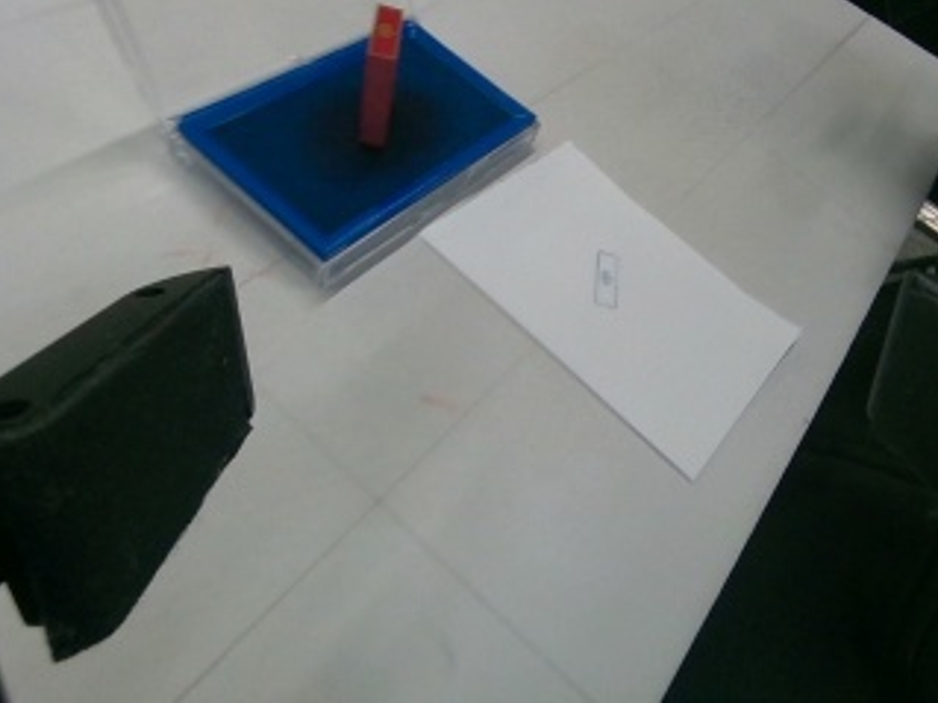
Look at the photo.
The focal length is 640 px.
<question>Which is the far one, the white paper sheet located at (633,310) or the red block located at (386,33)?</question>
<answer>the white paper sheet</answer>
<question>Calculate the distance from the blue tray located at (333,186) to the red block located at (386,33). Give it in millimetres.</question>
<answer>roughly 60 mm</answer>
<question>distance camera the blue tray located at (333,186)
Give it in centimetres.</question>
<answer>roughly 24.8 cm</answer>
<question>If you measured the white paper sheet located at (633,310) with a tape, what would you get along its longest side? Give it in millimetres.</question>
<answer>roughly 146 mm</answer>
